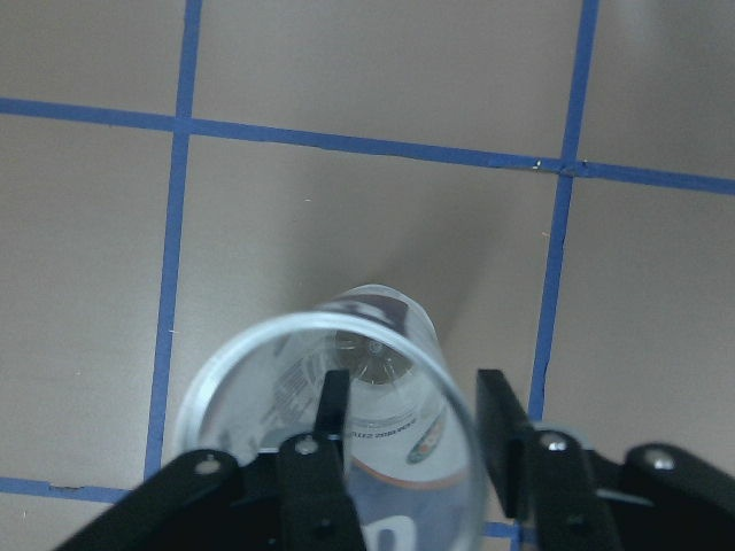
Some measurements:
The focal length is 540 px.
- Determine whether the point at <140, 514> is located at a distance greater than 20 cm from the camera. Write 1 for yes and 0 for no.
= 0
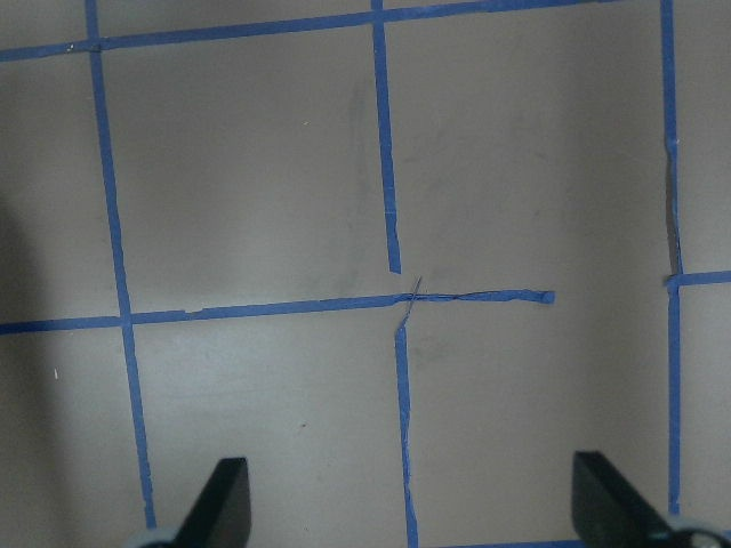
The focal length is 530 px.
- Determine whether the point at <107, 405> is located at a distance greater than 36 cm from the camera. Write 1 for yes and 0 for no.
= 1
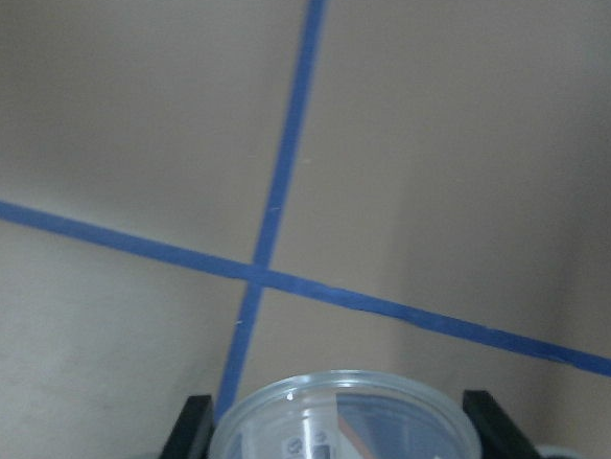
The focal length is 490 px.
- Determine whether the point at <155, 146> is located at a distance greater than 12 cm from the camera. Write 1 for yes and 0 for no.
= 1
